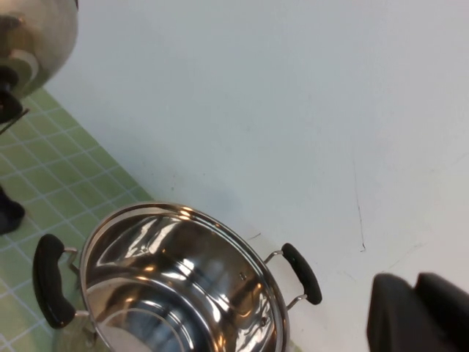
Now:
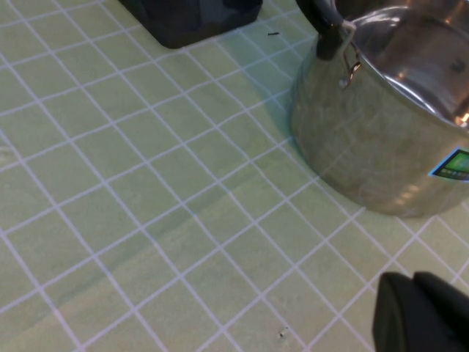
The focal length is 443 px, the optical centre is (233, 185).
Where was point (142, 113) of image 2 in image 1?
out of view
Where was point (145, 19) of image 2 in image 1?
out of view
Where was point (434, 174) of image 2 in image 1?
out of view
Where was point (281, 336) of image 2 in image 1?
out of view
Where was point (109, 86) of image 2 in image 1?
out of view
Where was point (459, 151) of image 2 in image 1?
out of view
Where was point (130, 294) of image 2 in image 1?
out of view
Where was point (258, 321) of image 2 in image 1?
out of view
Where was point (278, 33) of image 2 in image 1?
hidden
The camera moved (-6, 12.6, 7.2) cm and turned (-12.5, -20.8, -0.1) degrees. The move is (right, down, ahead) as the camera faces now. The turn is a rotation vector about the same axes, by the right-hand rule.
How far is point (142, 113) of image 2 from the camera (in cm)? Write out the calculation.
In image 1: out of view, so can't triangulate
Depth ≈ 40.6 cm
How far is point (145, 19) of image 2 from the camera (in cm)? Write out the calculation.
In image 1: out of view, so can't triangulate
Depth ≈ 45.9 cm
